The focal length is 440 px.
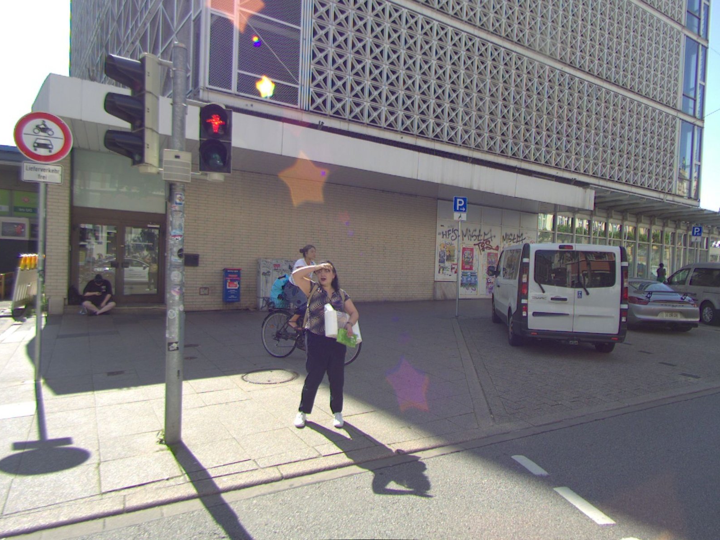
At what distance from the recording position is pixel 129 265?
13.8 m

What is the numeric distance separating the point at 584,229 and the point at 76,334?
20768mm

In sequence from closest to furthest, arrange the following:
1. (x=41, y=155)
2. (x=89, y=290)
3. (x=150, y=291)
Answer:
(x=41, y=155), (x=89, y=290), (x=150, y=291)

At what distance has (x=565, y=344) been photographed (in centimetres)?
847

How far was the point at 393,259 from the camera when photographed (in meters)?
15.6

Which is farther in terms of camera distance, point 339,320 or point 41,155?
point 41,155

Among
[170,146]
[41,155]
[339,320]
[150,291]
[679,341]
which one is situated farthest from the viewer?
[150,291]

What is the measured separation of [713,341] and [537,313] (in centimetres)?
495

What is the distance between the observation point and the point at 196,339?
7.92 metres

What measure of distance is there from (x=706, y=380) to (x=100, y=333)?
33.1 feet

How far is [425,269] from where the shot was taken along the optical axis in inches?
642

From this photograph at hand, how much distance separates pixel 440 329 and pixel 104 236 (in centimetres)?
1048

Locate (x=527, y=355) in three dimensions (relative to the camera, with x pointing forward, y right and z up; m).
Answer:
(7.40, 2.83, -1.39)

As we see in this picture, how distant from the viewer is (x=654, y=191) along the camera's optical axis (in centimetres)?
2199

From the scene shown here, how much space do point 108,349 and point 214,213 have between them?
241 inches

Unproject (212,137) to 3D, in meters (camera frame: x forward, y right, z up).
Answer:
(3.78, -1.24, 1.08)

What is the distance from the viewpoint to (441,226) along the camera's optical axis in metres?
16.5

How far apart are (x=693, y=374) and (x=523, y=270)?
9.54 ft

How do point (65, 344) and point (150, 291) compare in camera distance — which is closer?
point (65, 344)

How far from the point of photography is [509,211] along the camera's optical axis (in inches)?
721

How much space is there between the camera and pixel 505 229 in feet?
59.6

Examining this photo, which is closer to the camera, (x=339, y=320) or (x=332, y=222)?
(x=339, y=320)

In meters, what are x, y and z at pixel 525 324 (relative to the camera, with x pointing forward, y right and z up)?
(7.75, 2.93, -0.92)
